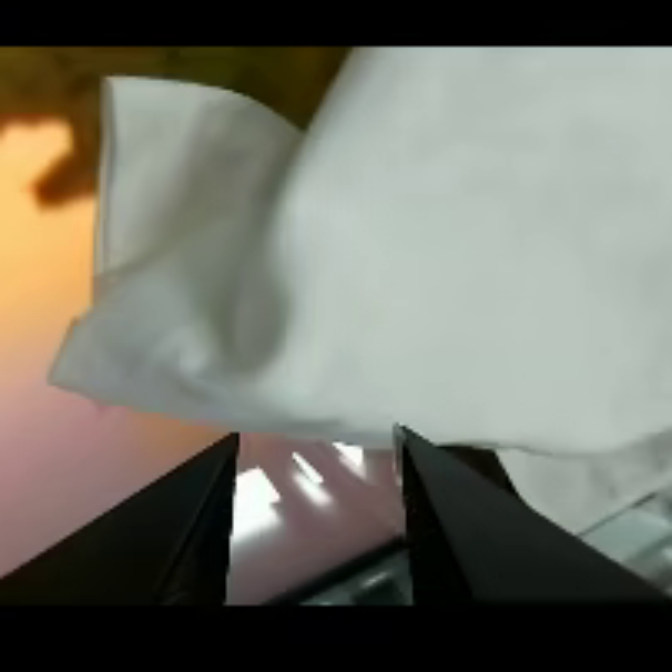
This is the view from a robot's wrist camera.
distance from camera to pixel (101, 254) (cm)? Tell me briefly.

Along the camera's viewing axis, pixel (101, 254) is 20.0cm out.

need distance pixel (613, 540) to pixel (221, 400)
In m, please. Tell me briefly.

Pixel (221, 400) lies at a distance from pixel (613, 540) of about 0.255m.

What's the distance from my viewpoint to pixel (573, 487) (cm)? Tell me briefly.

From the viewpoint of this photo, pixel (573, 487) is 35.7cm away.

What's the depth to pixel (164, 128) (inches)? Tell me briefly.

Pixel (164, 128) appears at a camera distance of 7.8in.

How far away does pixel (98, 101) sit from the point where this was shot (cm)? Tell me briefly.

Along the camera's viewing axis, pixel (98, 101) is 18.6cm out.

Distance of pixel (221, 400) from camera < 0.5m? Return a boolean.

true

